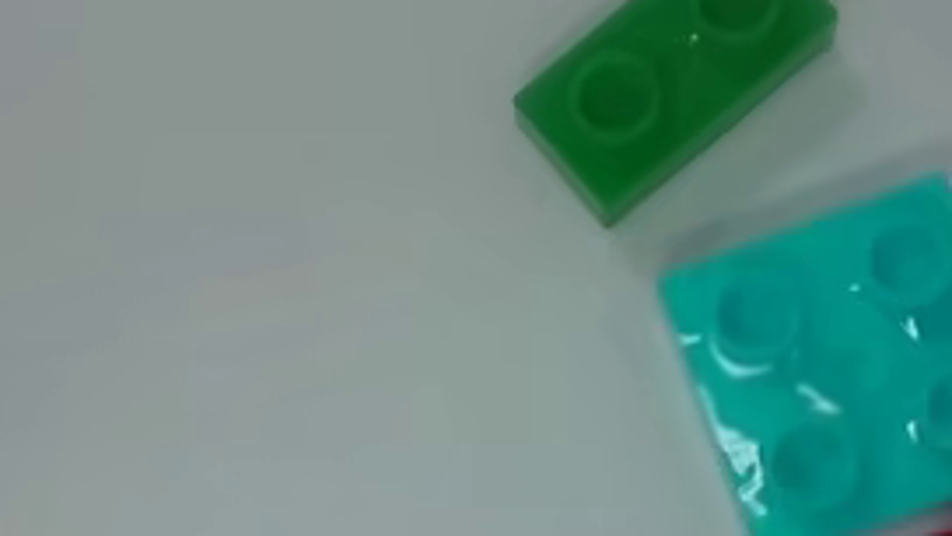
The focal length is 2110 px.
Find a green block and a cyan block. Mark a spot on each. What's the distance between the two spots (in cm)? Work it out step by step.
Green block: pixel (719, 29), depth ~ 21.7 cm
Cyan block: pixel (852, 352), depth ~ 21.2 cm
Offset across the image ~ 3.5 cm
Depth offset = 21.7 - 21.2 = 0.5 cm
Distance = sqrt(offset across the image**2 + depth offset**2) = sqrt(3.5**2 + 0.5**2) = 3.5 cm
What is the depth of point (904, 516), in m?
0.219
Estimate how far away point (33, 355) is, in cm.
23.0
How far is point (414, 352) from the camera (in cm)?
22.6
